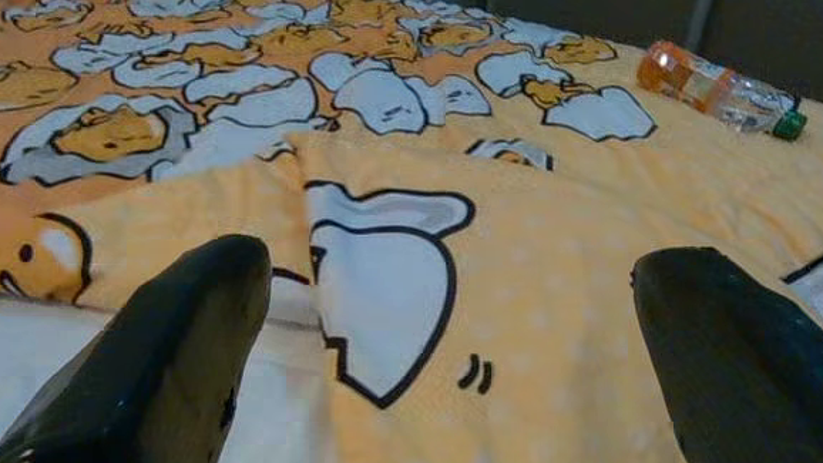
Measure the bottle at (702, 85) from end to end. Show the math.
Real size ≈ 17.6 cm
Endpoints: (644, 60), (802, 128)
Apparent size = √((802 − 644)² + (128 − 60)²) = 172 px
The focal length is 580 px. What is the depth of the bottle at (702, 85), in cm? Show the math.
Depth = focal length × real size ÷ apparent size = 580 × 17.6 ÷ 172 = 59.3 cm
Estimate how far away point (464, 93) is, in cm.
64.9
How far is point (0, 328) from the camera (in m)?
0.35
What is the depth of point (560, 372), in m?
0.29
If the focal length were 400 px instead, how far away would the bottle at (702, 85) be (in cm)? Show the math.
Depth = focal length × real size ÷ apparent size = 400 × 17.6 ÷ 172 = 40.9 cm
